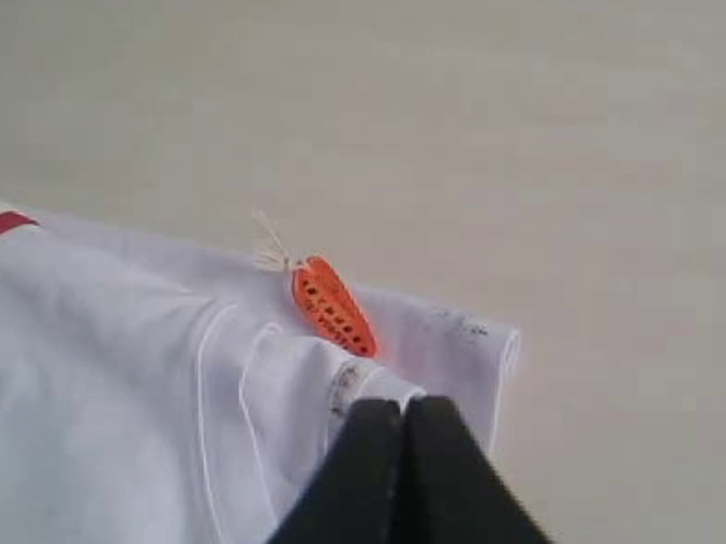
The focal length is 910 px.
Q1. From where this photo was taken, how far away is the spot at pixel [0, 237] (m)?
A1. Roughly 0.368m

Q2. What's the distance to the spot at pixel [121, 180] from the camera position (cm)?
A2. Roughly 42.9cm

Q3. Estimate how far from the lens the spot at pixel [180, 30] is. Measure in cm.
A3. Roughly 49.3cm

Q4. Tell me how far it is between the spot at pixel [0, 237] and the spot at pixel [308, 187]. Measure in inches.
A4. Roughly 5.0in

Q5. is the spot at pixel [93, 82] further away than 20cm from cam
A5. Yes

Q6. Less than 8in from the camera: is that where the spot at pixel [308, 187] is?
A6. No

